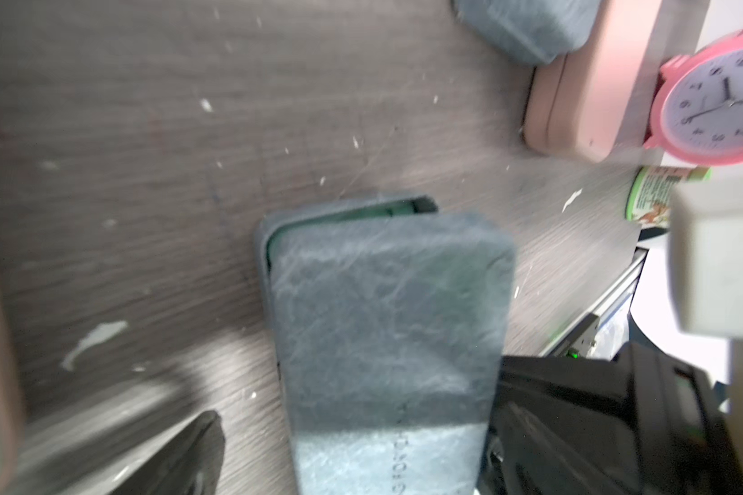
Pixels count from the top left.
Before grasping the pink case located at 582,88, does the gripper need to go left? No.
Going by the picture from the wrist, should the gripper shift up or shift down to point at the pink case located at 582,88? Up.
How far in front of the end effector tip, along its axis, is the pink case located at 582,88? 10.8 cm.
